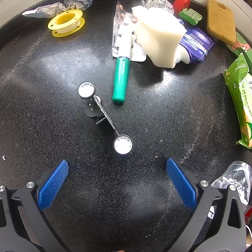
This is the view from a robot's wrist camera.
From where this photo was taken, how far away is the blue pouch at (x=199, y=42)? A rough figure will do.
Estimated at 5 inches.
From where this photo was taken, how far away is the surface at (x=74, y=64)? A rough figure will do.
Estimated at 5 inches.
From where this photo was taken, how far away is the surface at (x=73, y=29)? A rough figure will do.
Estimated at 5 inches.
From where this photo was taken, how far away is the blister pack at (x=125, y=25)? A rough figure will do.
Estimated at 5 inches.
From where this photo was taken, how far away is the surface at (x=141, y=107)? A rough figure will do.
Estimated at 5 inches.
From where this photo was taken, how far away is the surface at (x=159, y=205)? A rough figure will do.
Estimated at 5 inches.
